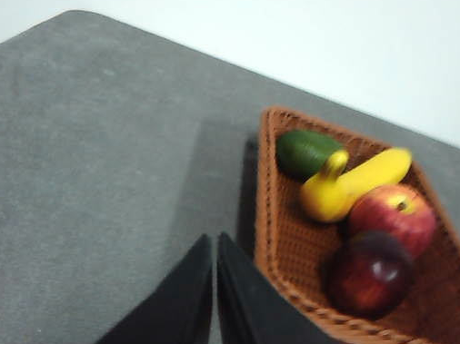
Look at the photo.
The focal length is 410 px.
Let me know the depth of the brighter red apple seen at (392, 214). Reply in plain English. Its depth is about 35.5 centimetres.
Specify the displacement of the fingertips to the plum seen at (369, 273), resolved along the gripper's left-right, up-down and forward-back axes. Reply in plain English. Go 10.9 centimetres to the right, 11.7 centimetres down and 14.0 centimetres forward.
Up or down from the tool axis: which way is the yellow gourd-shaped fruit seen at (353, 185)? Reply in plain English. For pointing at the yellow gourd-shaped fruit seen at (353, 185), the required vertical shift in the gripper's frame is down.
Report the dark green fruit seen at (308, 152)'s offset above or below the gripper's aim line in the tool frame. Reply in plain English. The up/down offset of the dark green fruit seen at (308, 152) from the tool axis, in gripper coordinates, is 9.1 centimetres down.
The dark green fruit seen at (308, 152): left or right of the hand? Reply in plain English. It's right for the dark green fruit seen at (308, 152).
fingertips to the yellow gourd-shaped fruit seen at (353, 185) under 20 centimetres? No
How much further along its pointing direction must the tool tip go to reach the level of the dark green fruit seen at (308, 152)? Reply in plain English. The dark green fruit seen at (308, 152) is 30.9 centimetres ahead.
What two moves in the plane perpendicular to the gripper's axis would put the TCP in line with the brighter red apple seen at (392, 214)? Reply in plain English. To center the brighter red apple seen at (392, 214) on the tool axis, the gripper moves 15.0 centimetres to the right and 10.8 centimetres down.
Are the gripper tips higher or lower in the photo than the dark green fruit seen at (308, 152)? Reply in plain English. The gripper tips are lower in the photo.
